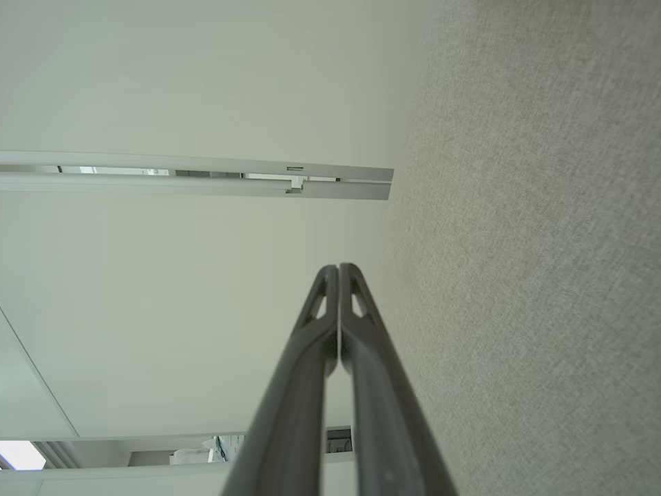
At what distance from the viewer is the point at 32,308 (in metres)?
0.887

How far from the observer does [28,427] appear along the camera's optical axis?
1151 millimetres

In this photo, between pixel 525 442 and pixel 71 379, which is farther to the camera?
pixel 71 379

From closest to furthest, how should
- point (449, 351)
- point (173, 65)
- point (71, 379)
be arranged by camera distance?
point (449, 351) < point (173, 65) < point (71, 379)

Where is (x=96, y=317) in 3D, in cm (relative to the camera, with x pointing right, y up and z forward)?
(-65.2, -19.4, 92.2)

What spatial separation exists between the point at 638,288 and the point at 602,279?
15mm

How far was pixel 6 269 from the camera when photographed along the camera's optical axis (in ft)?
2.684

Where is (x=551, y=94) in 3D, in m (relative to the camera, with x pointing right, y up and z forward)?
(0.111, 0.077, 0.170)

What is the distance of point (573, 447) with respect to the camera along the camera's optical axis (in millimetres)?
156

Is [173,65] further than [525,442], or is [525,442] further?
[173,65]

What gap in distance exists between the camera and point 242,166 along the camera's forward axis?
734mm

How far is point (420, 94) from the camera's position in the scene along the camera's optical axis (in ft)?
1.147

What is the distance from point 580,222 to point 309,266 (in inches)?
29.82

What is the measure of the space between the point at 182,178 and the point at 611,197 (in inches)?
29.91

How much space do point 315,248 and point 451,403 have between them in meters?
0.632

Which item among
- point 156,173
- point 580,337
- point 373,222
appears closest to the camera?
point 580,337

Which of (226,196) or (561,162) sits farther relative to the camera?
(226,196)

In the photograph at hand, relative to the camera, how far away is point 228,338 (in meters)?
1.008

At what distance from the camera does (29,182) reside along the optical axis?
0.706 meters

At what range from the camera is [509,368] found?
0.197 meters

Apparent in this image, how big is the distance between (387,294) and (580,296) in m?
0.272

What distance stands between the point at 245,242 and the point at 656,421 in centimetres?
79.3

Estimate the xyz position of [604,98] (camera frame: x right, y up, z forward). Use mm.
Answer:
(117, 64, 142)
